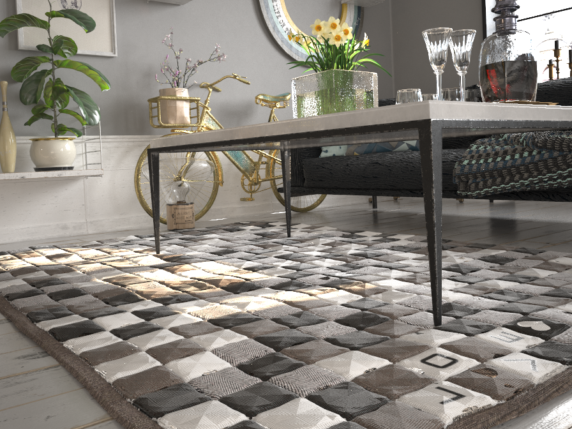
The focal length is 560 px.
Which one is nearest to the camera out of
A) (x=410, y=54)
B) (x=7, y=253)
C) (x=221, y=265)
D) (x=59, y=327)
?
(x=59, y=327)

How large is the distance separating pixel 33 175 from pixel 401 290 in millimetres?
2200

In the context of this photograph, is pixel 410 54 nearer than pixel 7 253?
No

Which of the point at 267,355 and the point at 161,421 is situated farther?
the point at 267,355

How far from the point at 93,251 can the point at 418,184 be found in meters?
1.57

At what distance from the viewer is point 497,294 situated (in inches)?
59.7

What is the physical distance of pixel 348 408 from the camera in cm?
85

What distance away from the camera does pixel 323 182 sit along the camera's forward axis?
3348mm

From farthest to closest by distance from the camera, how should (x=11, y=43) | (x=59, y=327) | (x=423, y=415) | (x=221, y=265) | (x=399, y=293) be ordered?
(x=11, y=43)
(x=221, y=265)
(x=399, y=293)
(x=59, y=327)
(x=423, y=415)

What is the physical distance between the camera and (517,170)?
2.33 metres

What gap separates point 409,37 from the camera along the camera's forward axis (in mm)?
4864

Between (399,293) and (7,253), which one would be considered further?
(7,253)

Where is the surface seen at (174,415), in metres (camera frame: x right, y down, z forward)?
(-0.16, 0.29, 0.85)

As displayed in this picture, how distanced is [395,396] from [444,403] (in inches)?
3.0

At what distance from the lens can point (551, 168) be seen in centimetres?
223

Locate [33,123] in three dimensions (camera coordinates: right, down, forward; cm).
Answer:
(-147, -53, 323)

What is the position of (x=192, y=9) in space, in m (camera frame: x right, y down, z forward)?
(-0.65, -1.41, 3.80)

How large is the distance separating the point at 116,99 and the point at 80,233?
0.87m

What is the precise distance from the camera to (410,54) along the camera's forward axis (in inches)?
192

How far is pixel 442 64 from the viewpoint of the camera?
5.04 ft

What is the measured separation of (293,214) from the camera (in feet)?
13.4

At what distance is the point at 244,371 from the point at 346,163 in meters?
2.35

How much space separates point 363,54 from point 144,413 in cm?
438
